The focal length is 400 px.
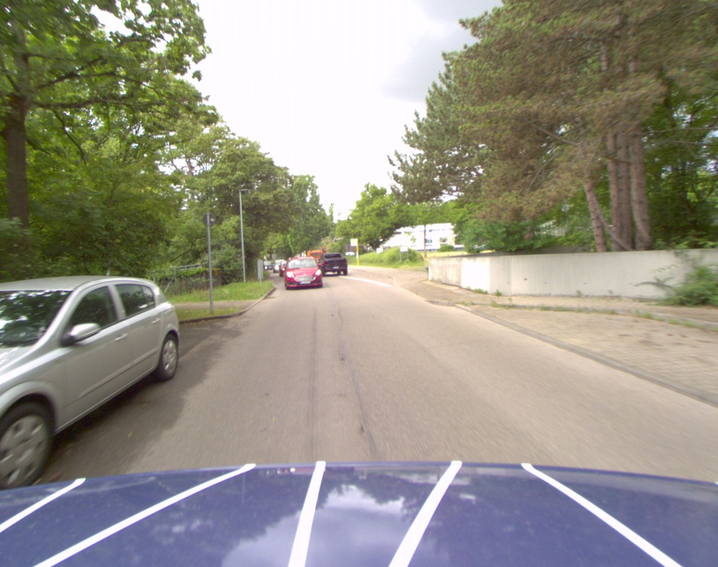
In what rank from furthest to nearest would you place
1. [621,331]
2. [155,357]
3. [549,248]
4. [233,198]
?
[233,198]
[549,248]
[621,331]
[155,357]

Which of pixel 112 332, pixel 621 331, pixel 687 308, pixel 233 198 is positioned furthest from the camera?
pixel 233 198

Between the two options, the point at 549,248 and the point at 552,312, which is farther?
the point at 549,248

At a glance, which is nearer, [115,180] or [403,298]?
[115,180]

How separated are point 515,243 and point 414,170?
8.12 meters

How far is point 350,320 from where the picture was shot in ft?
34.5

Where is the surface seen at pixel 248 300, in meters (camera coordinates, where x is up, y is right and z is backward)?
(-0.64, -4.42, -15.53)

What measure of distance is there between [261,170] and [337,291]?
1299 cm

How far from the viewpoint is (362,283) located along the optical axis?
22.8m

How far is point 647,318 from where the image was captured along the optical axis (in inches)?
328

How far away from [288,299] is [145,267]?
6407 mm

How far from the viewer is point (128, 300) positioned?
14.7 feet

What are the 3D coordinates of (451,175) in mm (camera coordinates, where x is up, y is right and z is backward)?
(7218, 5974, -26919)

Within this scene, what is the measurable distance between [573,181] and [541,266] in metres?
2.83

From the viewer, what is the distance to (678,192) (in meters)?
17.5

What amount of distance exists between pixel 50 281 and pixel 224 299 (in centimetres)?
838

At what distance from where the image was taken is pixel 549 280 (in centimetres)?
1112

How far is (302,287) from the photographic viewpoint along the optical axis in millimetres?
19364

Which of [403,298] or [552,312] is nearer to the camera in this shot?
[552,312]

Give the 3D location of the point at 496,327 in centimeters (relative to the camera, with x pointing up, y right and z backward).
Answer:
(-89, 280, -871)

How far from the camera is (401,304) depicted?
43.1ft

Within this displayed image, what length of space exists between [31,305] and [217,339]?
5148mm

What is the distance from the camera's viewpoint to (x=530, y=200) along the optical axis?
987cm
